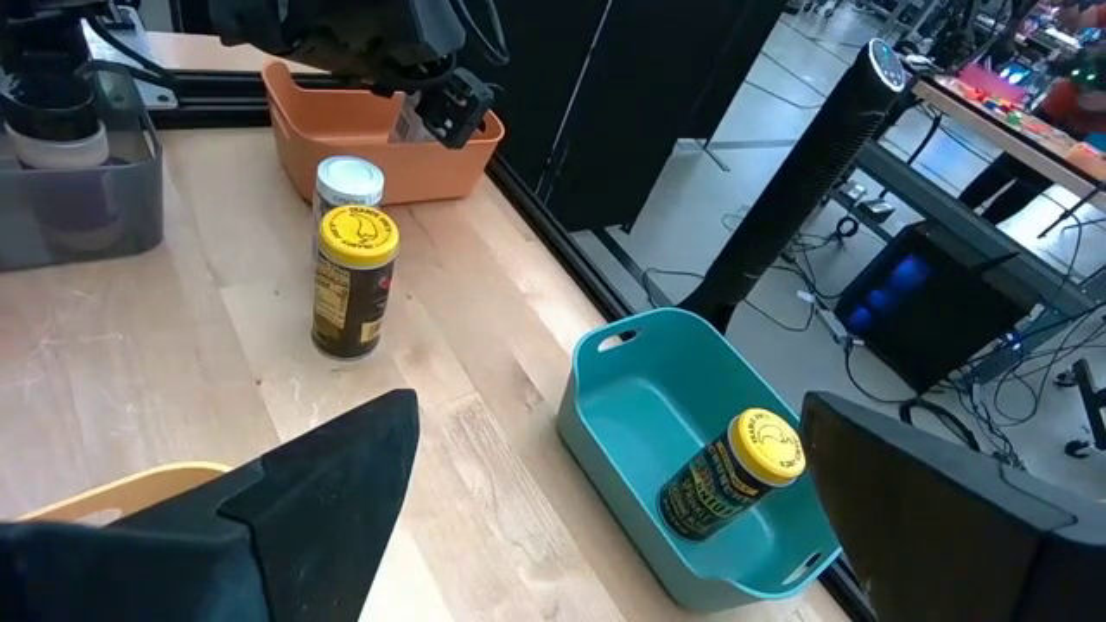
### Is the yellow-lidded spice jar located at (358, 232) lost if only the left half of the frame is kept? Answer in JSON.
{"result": "no"}

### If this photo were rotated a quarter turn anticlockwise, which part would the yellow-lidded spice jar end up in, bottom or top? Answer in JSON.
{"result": "bottom"}

